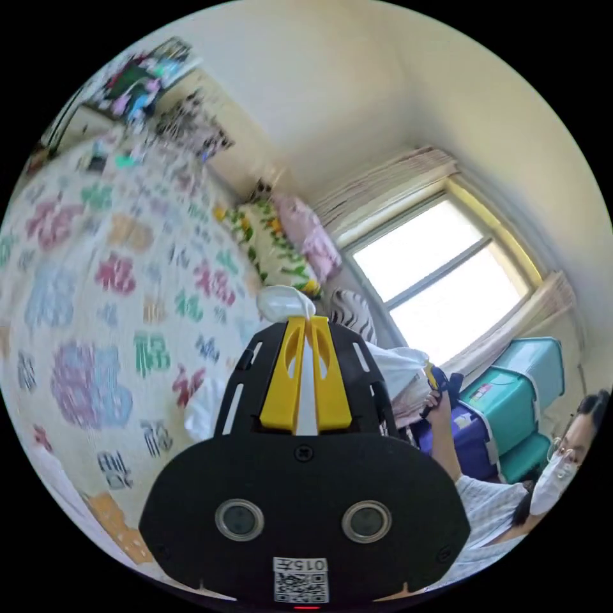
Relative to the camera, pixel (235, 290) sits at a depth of 71.2 cm.
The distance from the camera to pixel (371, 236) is 158.1 cm.
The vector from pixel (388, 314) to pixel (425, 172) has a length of 145.1 cm.
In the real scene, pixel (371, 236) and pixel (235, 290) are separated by 141.8 cm, point to point.
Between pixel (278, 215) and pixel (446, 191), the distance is 177.8 cm.
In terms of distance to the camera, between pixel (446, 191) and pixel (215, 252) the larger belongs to pixel (446, 191).
